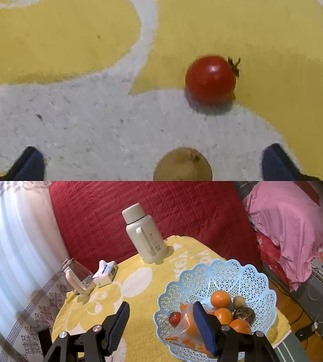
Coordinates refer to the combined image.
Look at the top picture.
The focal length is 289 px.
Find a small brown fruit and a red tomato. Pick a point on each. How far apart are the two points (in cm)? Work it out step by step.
Small brown fruit: pixel (182, 177), depth: about 11.7 cm
Red tomato: pixel (211, 79), depth: about 16.0 cm
Difference across the image: about 4.5 cm
Depth difference = 16.0 - 11.7 = 4.3 cm
Straight-line distance = sqrt(difference across the image^2 + depth difference^2) = sqrt(4.5^2 + 4.3^2) = 6.2 cm
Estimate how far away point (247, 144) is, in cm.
15.8
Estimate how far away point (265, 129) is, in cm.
16.7
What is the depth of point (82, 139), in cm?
14.8
